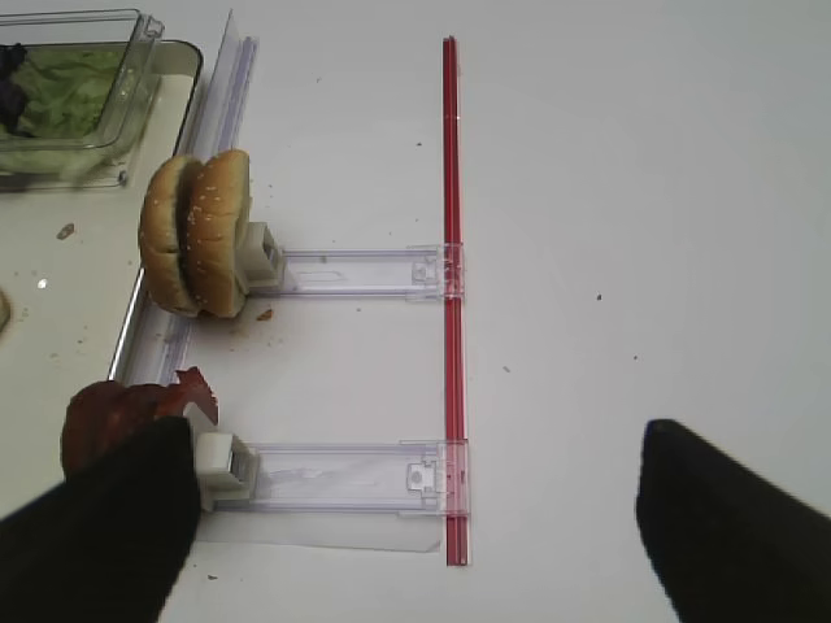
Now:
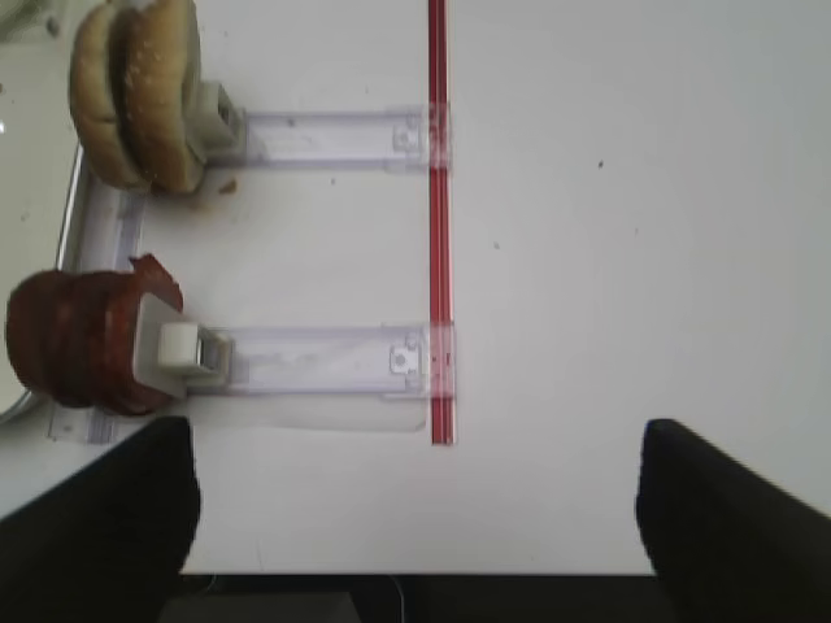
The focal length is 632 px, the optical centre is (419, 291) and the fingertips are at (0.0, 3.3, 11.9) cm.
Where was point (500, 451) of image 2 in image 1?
[515, 572]
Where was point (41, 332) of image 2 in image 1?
[93, 434]
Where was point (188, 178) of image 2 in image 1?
[233, 304]
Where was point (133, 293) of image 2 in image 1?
[178, 402]
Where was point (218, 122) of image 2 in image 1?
[262, 257]
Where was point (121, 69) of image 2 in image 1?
[185, 209]
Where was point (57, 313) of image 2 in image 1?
[108, 419]
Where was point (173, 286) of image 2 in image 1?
[212, 399]
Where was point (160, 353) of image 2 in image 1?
[195, 460]
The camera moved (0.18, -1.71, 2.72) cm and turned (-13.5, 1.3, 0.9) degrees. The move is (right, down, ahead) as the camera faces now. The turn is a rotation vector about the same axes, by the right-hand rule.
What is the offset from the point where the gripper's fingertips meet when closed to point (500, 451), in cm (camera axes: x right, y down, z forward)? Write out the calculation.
Match in image 1: (515, 572)
Lens distortion: small
With the camera's turn undone = (515, 572) rotated by (13.5, -1.3, -0.9) degrees = (497, 406)
Disparity in y = 406 − 451 = -45 px
Pixels from centre = 406 − 291 = 115 px
Depth = (focal length × move down − pixels from centre × move ahead) ÷ disparity = (632 × (-1.71) − 115 × 2.72) ÷ (-45) = (-1080.72 − 312.8) ÷ (-45) = -1393.52 ÷ (-45) = 31.0 cm
Right of the camera = (x − centre x) × depth ÷ focal length = (500 − 419) × 31.0 ÷ 632 = 4.0 cm
Down from the camera = (y − centre y) × depth ÷ focal length = (451 − 291) × 31.0 ÷ 632 = 7.8 cm
From the fingertips = (right, down, depth) − fingertips = (4.0, 7.8, 31.0) − (0.0, 3.3, 11.9) = (4.0, 4.5, 19.1) cm
Would closing now pinch that exact spot? no
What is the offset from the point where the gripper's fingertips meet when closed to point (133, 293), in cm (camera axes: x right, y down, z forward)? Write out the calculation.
Match in image 1: (178, 402)
Lens distortion: small
With the camera's turn undone = (178, 402) rotated by (13.5, -1.3, -0.9) degrees = (165, 256)
Disparity in y = 256 − 293 = -37 px
Pixels from centre = 256 − 291 = -35 px
Depth = (focal length × move down − pixels from centre × move ahead) ÷ disparity = (632 × (-1.71) − (-35) × 2.72) ÷ (-37) = (-1080.72 − (-95.2)) ÷ (-37) = -985.52 ÷ (-37) = 26.6 cm
Right of the camera = (x − centre x) × depth ÷ focal length = (133 − 419) × 26.6 ÷ 632 = -12.0 cm
Down from the camera = (y − centre y) × depth ÷ focal length = (293 − 291) × 26.6 ÷ 632 = 0.1 cm
From the fingertips = (right, down, depth) − fingertips = (-12.0, 0.1, 26.6) − (0.0, 3.3, 11.9) = (-12.0, -3.2, 14.7) cm
Would closing now pinch that exact spot? no
